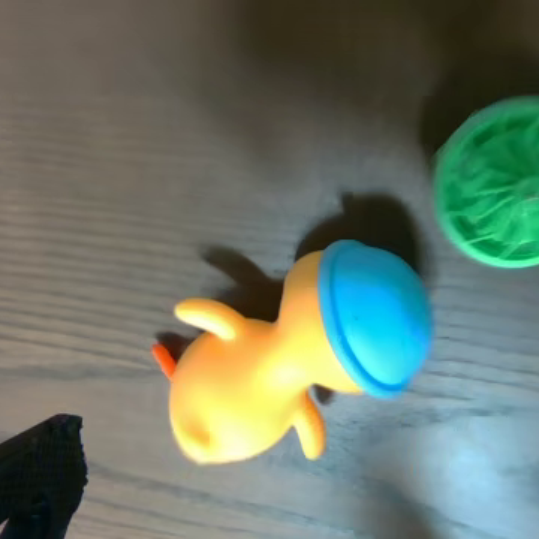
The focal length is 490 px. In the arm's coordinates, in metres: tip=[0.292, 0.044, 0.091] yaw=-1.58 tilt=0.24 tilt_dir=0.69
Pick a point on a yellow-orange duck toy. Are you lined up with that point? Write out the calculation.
Yellow-orange duck toy: at (346, 342)
Going straight down, the gripper lands at: (332, 337)
Error right in the image ≈ 0.005 m
Error up in the image ≈ -0.002 m
Image right, in the arm's axes = (cos(yaw), sin(yaw)) = (cos(-1.58), sin(-1.58)) = (-0.009, -1.000)
Image up, in the arm's axes = (-sin(yaw), cos(yaw)) = (1.000, -0.009)
Move = error right · image right + error up · image up = 0.005 · (-0.009, -1.000) + (-0.002) · (1.000, -0.009) = (-0.002, -0.005) m
Target = tip + move = (0.292, 0.044) + (-0.002, -0.005) = (0.290, 0.039) m
Length of the move = √((-0.002)² + (-0.005)²) = 0.005 m
Lined up (within 0.02 m)? 0.005 < 0.02, so yes
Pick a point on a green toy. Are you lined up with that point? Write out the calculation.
Green toy: at (523, 169)
Going straight down, the gripper lands at: (332, 337)
Error right in the image ≈ 0.054 m
Error up in the image ≈ 0.048 m
Image right, in the arm's axes = (cos(yaw), sin(yaw)) = (cos(-1.58), sin(-1.58)) = (-0.009, -1.000)
Image up, in the arm's axes = (-sin(yaw), cos(yaw)) = (1.000, -0.009)
Move = error right · image right + error up · image up = 0.054 · (-0.009, -1.000) + 0.048 · (1.000, -0.009) = (0.048, -0.054) m
Target = tip + move = (0.292, 0.044) + (0.048, -0.054) = (0.340, -0.010) m
Length of the move = √(0.048² + (-0.054)²) = 0.072 m
Lined up (within 0.02 m)? 0.072 ≥ 0.02, so no
